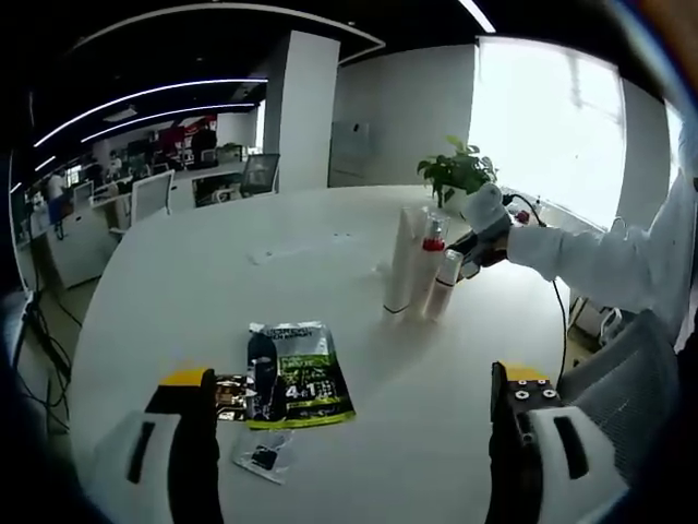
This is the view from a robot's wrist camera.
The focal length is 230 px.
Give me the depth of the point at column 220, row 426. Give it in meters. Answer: 0.167
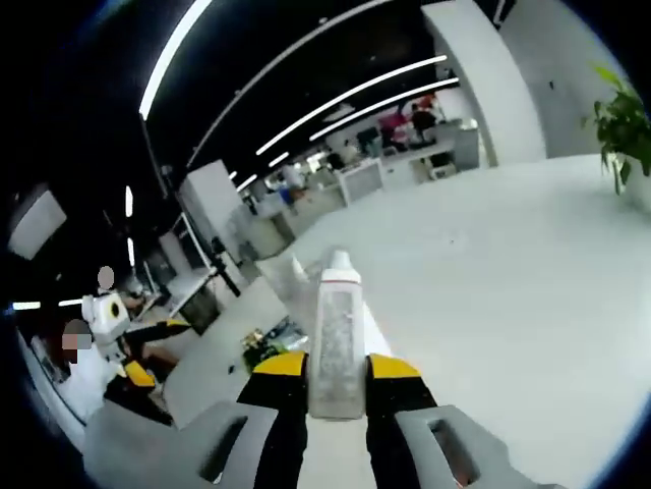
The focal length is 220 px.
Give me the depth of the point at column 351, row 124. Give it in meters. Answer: 3.602
